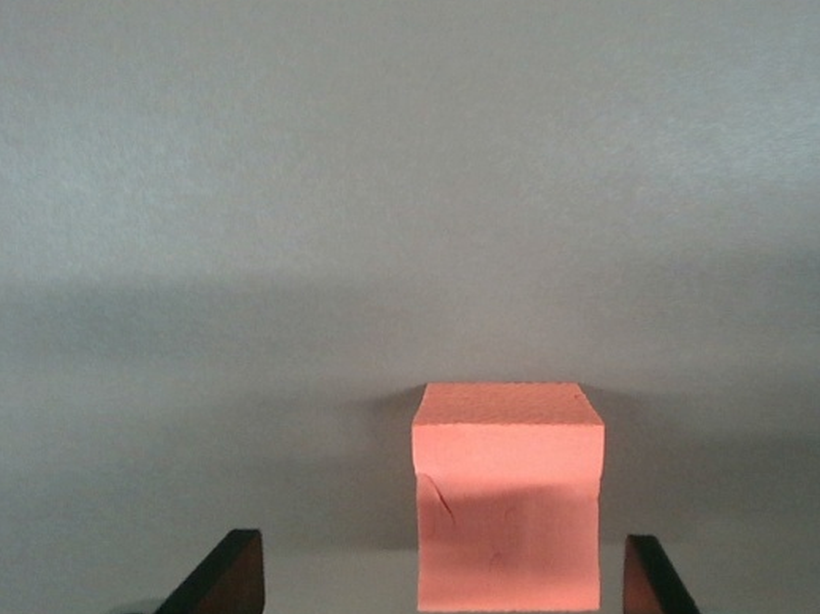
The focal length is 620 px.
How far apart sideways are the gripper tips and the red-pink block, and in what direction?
right 1.8 centimeters
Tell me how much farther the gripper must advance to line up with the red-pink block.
2.5 centimeters
